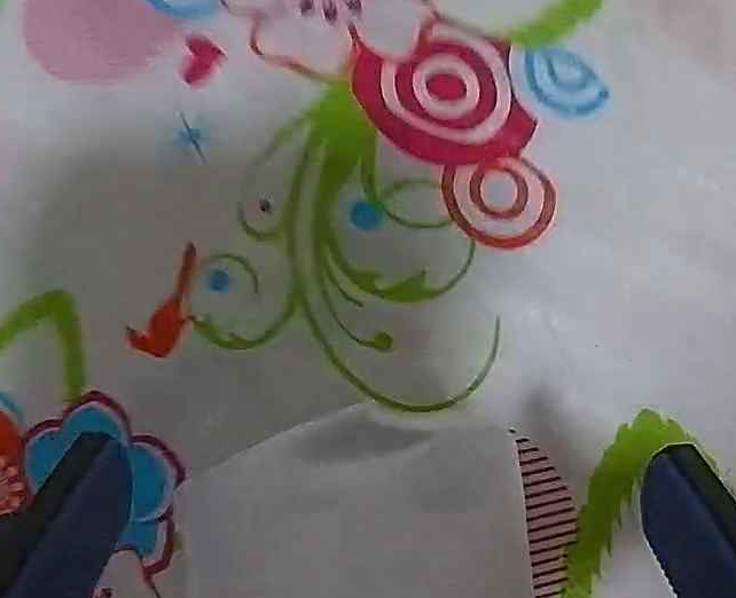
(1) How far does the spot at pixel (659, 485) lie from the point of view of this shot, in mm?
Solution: 111 millimeters
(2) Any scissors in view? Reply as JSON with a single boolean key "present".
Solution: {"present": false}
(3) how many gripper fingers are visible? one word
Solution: Two
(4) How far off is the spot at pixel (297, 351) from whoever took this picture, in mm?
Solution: 174 millimeters
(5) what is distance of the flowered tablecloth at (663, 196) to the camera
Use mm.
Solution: 190 millimeters
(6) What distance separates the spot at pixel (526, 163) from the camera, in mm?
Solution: 192 millimeters
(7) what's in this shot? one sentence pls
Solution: A white surface printed with colorful flowers, green swirls and circles, with a plain whitish sheet-like piece lying on it at the bottom and dark gripper tips at the lower edges.
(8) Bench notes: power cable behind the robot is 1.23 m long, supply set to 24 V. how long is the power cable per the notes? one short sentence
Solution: The power cable is 1.23 m long.
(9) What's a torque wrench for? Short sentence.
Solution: It tightens a fastener to a set torque.
